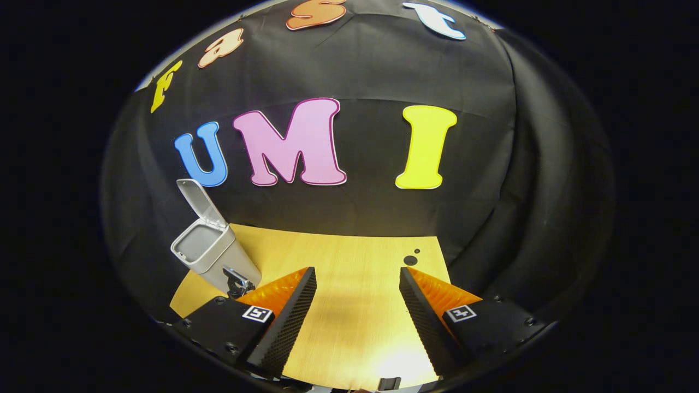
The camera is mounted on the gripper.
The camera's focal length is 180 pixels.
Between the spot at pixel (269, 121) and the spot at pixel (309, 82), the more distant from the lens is the spot at pixel (269, 121).
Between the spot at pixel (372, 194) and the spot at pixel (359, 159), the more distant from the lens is the spot at pixel (372, 194).
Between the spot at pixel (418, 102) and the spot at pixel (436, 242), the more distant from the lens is the spot at pixel (436, 242).
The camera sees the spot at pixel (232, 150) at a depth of 519 mm.
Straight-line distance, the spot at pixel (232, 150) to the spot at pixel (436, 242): 901 mm.
